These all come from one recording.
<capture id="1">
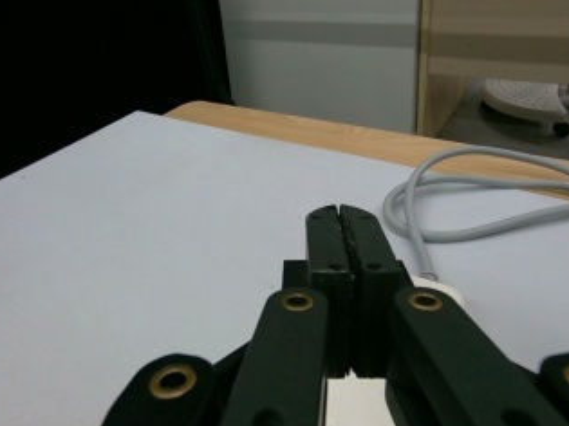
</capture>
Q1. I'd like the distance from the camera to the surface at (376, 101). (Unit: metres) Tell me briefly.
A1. 1.44m, roughly.

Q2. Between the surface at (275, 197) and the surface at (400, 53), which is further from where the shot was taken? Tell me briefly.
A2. Looks like the surface at (400, 53).

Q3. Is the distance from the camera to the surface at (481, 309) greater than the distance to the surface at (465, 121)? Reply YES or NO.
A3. NO.

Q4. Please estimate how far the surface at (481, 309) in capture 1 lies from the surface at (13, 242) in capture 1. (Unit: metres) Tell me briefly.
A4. Looks like 0.37m.

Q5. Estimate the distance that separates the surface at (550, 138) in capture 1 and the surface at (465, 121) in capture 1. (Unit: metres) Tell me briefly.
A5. About 0.33m, straight-line.

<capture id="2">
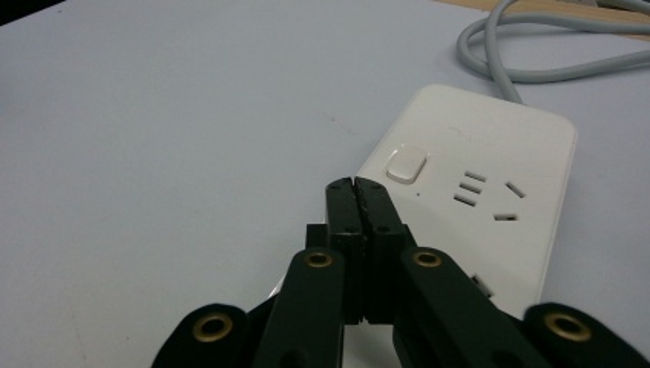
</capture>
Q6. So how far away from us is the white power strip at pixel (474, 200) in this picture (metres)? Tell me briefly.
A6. Roughly 0.12m from the viewpoint.

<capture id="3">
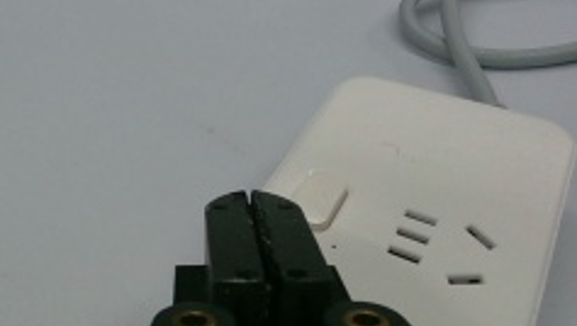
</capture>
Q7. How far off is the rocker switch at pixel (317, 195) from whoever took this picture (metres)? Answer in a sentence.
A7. It's about 0.14m away.

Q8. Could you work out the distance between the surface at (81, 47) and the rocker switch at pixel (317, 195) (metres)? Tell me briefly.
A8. 0.17m

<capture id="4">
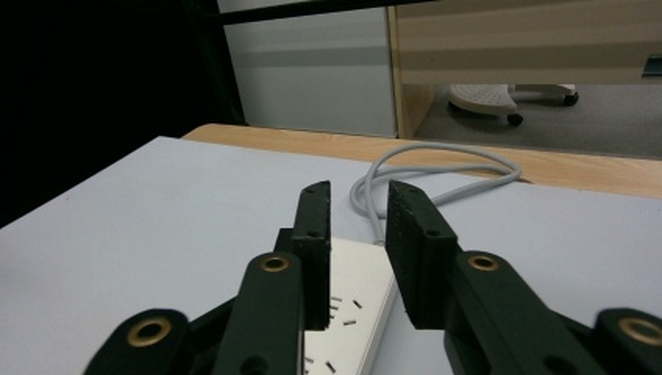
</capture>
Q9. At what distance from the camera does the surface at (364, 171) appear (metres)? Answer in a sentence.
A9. I'd say 0.39m.

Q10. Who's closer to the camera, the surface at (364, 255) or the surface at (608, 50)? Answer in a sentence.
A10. It looks like the surface at (364, 255) is nearer.

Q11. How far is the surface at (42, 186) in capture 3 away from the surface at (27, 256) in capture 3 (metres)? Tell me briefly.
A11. Roughly 0.03m in a straight line.

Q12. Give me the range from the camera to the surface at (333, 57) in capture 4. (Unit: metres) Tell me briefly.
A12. About 1.43m.

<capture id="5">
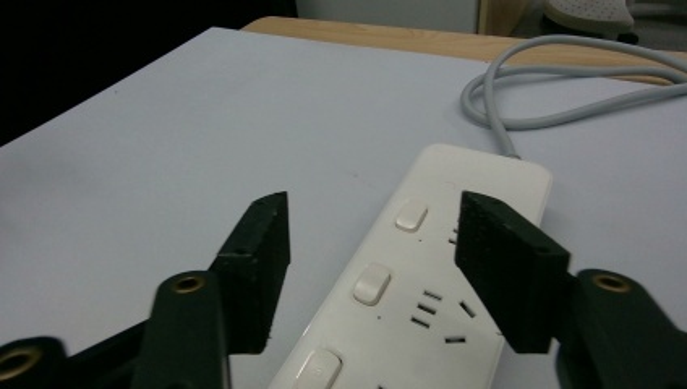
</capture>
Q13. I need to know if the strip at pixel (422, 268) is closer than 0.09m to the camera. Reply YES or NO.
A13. NO.

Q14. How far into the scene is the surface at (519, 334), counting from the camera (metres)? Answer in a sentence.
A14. I'd estimate 0.07m.

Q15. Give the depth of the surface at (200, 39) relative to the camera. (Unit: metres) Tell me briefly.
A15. Around 0.50m.

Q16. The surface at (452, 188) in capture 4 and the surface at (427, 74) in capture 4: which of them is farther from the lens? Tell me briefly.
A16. Probably the surface at (427, 74) in capture 4.

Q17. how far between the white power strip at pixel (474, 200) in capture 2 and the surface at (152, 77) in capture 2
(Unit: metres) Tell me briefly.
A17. approx 0.24m

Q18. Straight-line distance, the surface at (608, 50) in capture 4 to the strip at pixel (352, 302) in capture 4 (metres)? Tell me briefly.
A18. Around 1.37m, point to point.

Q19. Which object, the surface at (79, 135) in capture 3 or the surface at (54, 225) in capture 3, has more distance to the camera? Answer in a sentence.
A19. I think the surface at (79, 135) in capture 3.

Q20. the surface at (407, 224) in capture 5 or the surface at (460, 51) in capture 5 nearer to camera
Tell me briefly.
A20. The surface at (407, 224) in capture 5.

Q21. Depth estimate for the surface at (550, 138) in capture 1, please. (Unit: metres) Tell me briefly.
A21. Around 1.46m.

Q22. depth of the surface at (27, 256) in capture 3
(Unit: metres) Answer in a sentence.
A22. It's 0.16m away.

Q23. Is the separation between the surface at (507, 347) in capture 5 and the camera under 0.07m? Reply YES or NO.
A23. NO.

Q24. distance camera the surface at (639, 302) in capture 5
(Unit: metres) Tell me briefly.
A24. Estimated at 0.06m.

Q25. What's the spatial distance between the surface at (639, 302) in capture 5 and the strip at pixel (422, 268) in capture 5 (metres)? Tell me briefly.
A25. Straight line: 0.10m.

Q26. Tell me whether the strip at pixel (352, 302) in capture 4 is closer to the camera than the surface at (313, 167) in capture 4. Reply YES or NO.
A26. YES.

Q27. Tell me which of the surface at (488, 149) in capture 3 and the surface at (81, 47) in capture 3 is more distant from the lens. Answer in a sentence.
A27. The surface at (81, 47) in capture 3 lies farther out.

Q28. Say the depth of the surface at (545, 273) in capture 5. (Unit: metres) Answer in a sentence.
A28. It's 0.07m away.

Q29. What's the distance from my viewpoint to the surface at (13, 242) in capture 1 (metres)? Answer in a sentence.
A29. Its depth is about 0.35m.

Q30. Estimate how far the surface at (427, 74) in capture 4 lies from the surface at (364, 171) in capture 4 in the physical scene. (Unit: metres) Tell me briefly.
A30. Looks like 1.13m.

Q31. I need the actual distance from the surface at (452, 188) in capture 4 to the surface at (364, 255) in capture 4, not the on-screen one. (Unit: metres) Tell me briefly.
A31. roughly 0.14m

